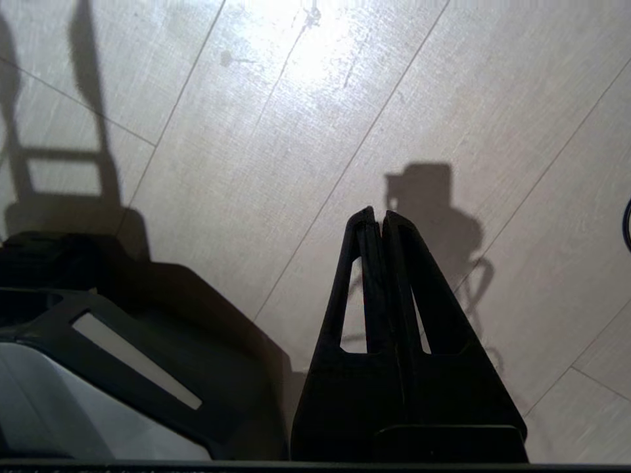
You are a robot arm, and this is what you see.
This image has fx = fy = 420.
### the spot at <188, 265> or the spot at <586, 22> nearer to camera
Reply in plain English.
I'd say the spot at <586, 22>.

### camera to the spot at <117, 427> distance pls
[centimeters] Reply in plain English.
31.6cm from the camera.

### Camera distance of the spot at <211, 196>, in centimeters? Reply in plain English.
51.6cm or so.

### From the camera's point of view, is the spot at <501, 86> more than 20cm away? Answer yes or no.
yes

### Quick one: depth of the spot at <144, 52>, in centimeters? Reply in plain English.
47.0cm, roughly.

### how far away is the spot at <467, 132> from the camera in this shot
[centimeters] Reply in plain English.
Around 46.7cm.

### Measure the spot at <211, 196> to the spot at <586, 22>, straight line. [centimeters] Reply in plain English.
Best guess: 45.2cm.

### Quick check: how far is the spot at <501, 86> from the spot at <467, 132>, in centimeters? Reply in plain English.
About 5.9cm, straight-line.

